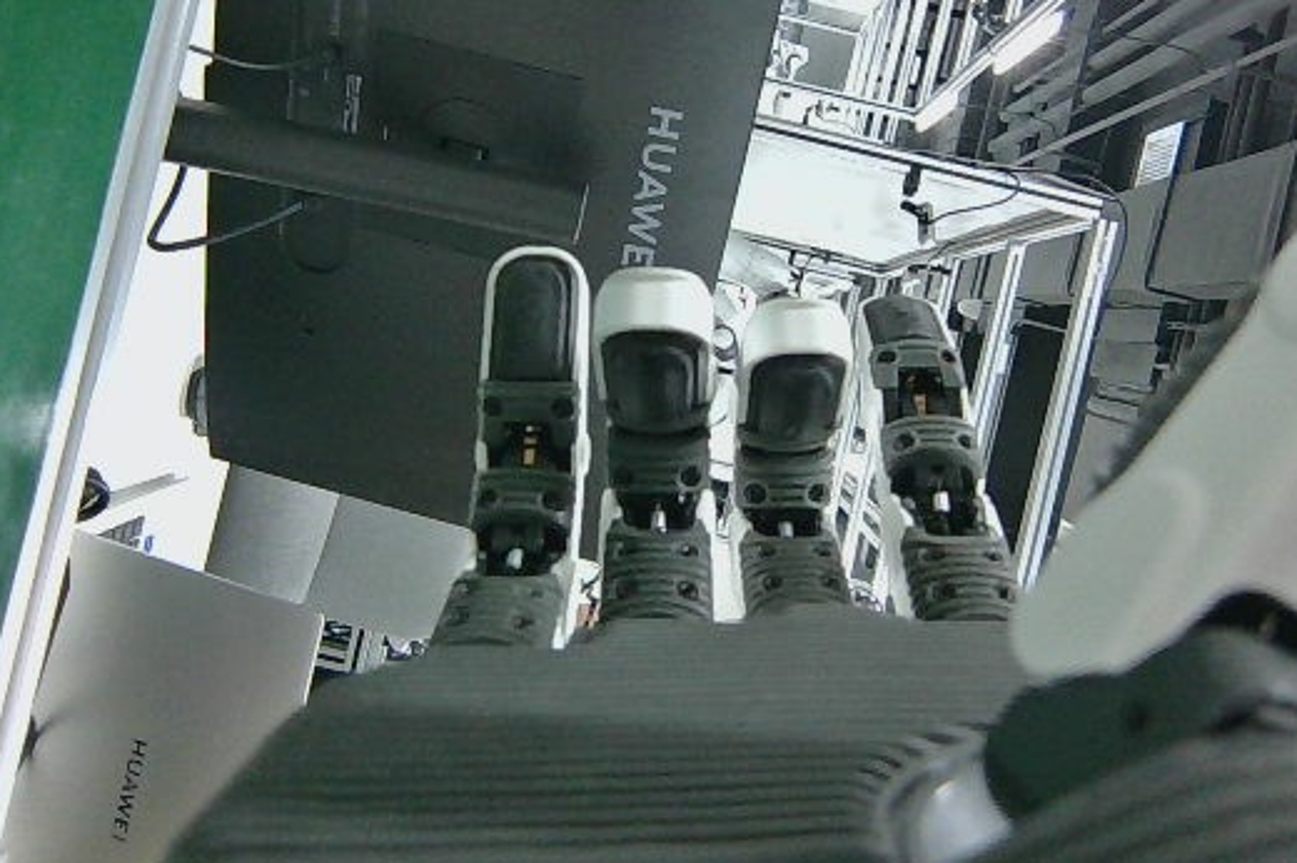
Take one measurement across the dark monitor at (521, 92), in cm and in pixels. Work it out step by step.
Real size ≈ 31.2 cm
Endpoints: (218, 21), (745, 145)
Apparent size = √((745 - 218)² + (145 - 21)²) = 541 px
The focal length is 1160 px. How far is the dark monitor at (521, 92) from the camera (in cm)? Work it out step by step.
Distance from the camera = focal length × real size / apparent size = 1160 × 31.2 / 541 = 66.9 cm
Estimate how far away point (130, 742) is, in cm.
78.6
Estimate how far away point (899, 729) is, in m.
0.099
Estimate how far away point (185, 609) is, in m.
0.773
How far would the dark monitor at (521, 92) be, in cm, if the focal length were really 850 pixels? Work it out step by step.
Distance from the camera = focal length × real size / apparent size = 850 × 31.2 / 541 = 49.0 cm
